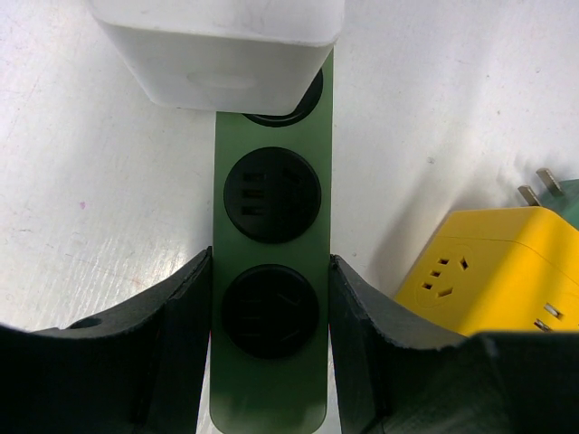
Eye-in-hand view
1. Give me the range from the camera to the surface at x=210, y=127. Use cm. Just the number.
16.2
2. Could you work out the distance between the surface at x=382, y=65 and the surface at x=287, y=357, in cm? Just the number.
14.1
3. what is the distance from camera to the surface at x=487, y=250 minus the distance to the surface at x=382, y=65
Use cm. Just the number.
-4.3
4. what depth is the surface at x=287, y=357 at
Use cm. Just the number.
13.4
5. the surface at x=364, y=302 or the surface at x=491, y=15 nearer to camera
surface at x=364, y=302
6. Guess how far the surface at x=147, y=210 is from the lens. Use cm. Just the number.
15.8
